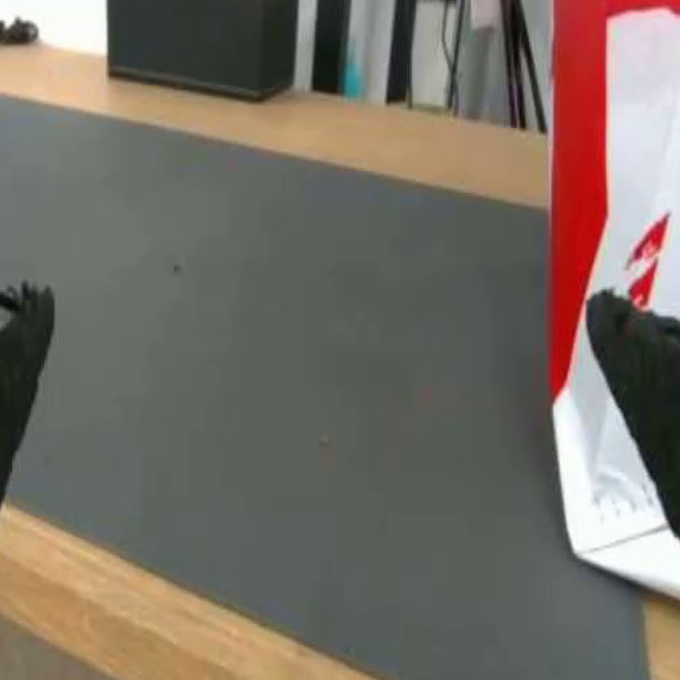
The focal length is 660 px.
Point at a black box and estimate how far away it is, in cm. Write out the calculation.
Position in the image: (191, 30)
Edges: (108, 24), (296, 43)
Apparent size = √((296 − 108)² + (43 − 24)²) = 189 px
Physical size ≈ 22.5 cm
Depth = focal length × physical size / apparent size = 660 × 22.5 / 189 = 78.6 cm
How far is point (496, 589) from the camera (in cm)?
23.3
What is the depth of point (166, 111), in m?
0.694
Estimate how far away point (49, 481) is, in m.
0.264
